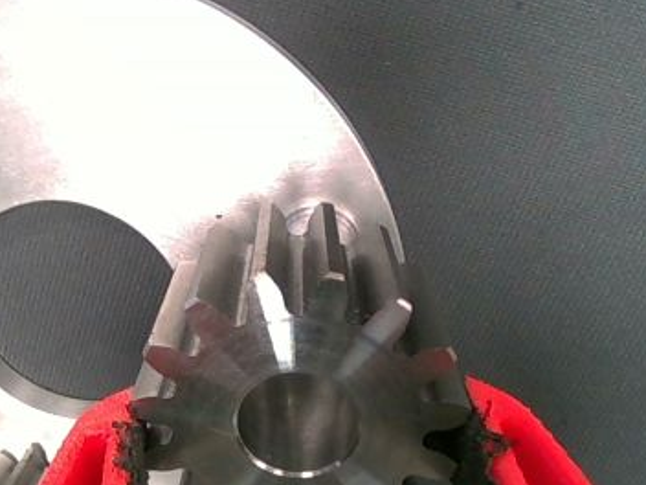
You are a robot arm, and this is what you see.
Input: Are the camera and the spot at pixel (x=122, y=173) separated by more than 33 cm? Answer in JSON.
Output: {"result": false}
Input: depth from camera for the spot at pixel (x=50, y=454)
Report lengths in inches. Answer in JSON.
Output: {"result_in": 6.1}
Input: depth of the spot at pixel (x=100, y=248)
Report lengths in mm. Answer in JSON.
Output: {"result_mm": 141}
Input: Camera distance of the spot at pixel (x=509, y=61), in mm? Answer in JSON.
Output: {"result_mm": 131}
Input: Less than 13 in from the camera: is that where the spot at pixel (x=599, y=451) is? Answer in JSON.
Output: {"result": true}
